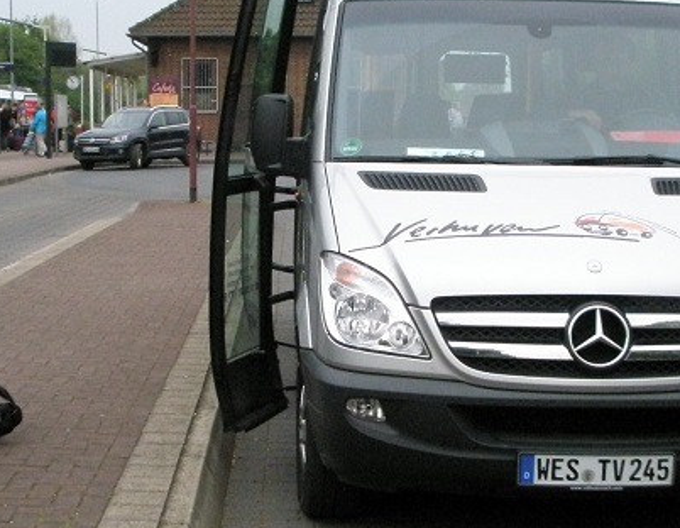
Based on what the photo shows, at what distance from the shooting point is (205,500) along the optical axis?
630 centimetres

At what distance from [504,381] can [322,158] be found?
1.48 m

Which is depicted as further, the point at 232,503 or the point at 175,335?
the point at 175,335

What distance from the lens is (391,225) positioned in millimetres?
5850

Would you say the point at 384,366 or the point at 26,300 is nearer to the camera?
the point at 384,366

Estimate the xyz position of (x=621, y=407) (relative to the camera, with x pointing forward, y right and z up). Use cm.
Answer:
(552, 97, -49)

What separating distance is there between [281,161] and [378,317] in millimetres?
1268

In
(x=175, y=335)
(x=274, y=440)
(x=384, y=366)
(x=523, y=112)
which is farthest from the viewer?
(x=175, y=335)

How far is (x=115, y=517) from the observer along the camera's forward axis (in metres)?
5.66

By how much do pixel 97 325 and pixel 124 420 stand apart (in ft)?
11.3

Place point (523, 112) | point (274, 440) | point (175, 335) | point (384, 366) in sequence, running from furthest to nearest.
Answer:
point (175, 335) → point (274, 440) → point (523, 112) → point (384, 366)

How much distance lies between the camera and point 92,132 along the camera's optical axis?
4332 cm

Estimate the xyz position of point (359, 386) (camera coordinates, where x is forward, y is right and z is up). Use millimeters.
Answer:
(5632, 69, -431)

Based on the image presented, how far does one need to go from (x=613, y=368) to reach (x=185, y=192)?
27.0m

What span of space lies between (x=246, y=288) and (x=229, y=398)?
26.8 inches

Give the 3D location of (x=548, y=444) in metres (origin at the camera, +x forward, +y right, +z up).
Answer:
(5.58, 0.73, -0.63)

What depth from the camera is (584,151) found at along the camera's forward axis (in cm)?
656

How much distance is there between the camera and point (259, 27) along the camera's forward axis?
25.3ft

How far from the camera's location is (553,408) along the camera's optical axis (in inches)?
217

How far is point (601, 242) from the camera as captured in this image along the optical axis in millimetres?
5683

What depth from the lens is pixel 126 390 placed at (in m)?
8.38

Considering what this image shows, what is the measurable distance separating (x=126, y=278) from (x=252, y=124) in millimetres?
7658
